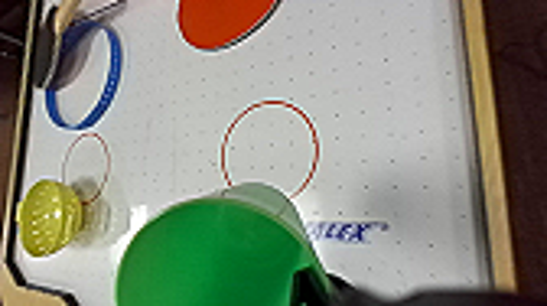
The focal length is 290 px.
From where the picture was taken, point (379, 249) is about 27.6 cm away.
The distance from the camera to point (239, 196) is 15.2 cm.
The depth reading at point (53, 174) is 55.1 cm.
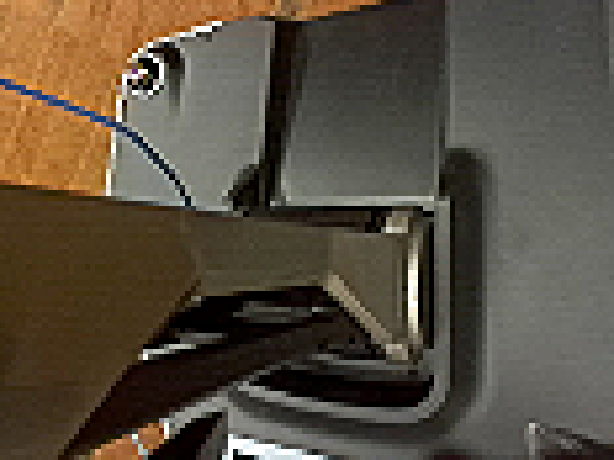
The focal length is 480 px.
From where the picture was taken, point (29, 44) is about 115.0 cm away.
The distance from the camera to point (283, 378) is 45.1 cm.
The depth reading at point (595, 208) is 35.9 cm.
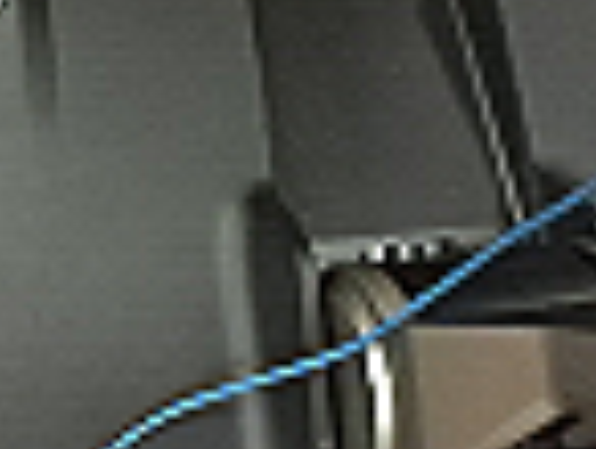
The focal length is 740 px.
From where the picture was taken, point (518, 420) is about 29.4 cm away.
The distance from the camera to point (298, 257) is 39.9 cm.
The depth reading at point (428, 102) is 52.6 cm.
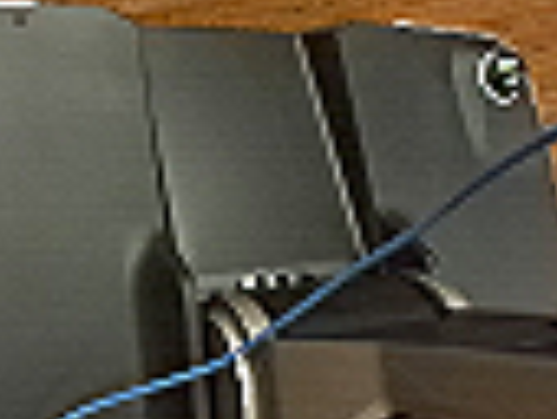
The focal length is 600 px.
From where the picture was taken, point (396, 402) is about 28.0 cm away.
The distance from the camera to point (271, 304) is 37.6 cm.
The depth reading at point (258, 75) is 56.0 cm.
